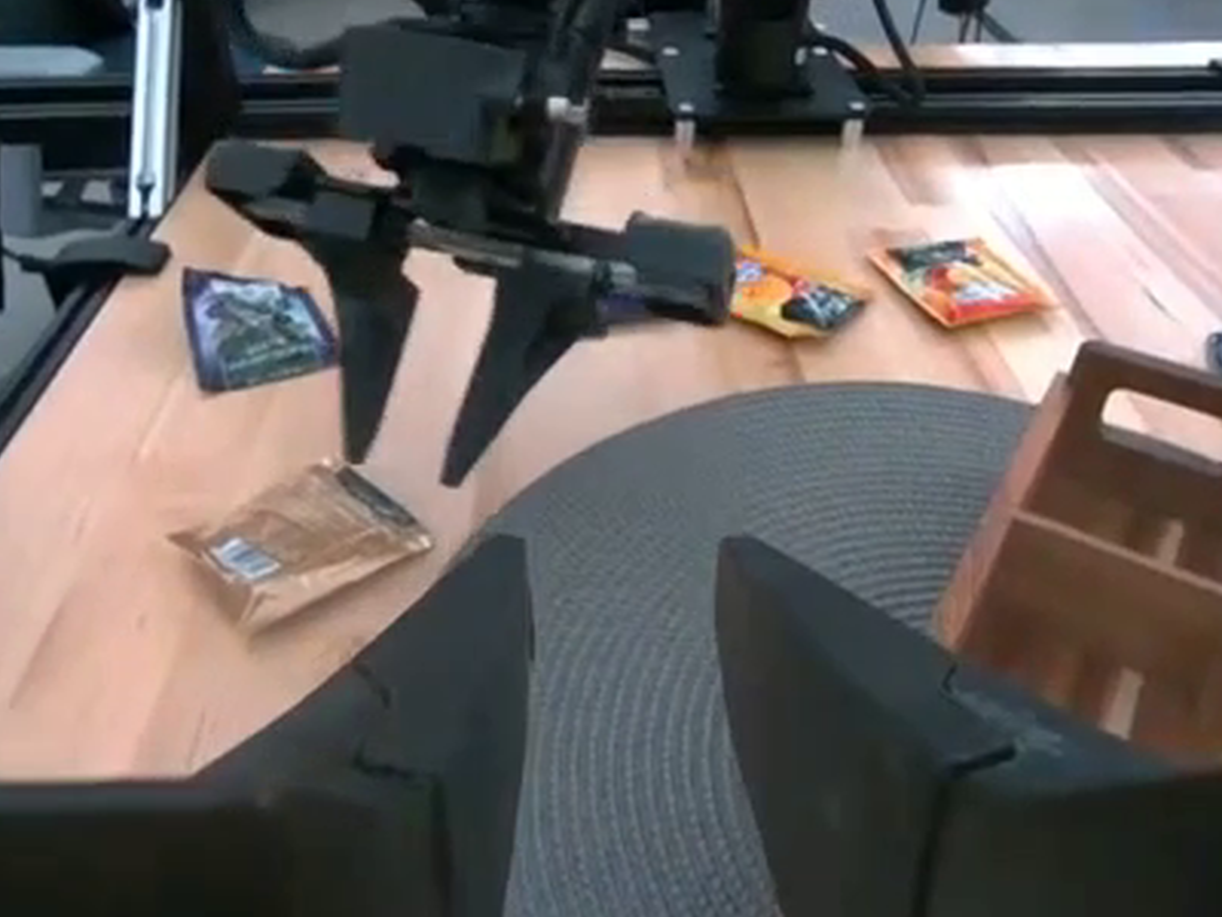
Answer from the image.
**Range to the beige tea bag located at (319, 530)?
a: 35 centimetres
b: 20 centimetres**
a

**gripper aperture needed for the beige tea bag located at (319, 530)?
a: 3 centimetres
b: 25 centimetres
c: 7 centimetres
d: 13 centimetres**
c

